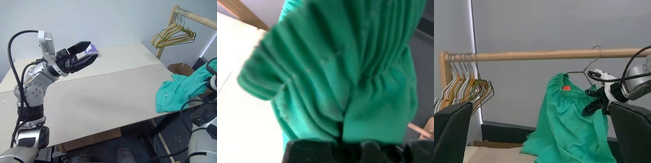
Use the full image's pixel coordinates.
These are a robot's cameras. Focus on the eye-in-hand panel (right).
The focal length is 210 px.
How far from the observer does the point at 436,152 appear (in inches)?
2.37

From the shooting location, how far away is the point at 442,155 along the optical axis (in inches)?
2.53

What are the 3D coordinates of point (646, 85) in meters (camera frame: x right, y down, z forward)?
(0.215, 0.010, 0.450)

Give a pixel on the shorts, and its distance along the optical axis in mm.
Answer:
[573,138], 554 mm

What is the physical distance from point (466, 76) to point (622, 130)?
25.42 inches

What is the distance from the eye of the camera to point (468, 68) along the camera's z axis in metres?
0.659

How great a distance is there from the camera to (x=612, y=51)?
0.606m

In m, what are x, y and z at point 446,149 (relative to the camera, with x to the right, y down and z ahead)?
(-0.034, 0.024, 0.067)

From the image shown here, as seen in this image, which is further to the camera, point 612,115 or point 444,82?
point 444,82

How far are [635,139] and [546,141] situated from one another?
0.587 m

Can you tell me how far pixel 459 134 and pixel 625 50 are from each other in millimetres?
594

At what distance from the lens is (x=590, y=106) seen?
547 mm

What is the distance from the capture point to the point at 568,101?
0.612 metres

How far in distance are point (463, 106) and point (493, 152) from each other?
24.31 inches

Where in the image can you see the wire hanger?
[600, 51]

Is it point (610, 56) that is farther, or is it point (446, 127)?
point (610, 56)

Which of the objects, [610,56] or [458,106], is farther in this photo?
[610,56]

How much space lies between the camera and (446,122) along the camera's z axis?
0.234ft

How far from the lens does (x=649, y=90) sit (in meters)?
0.461
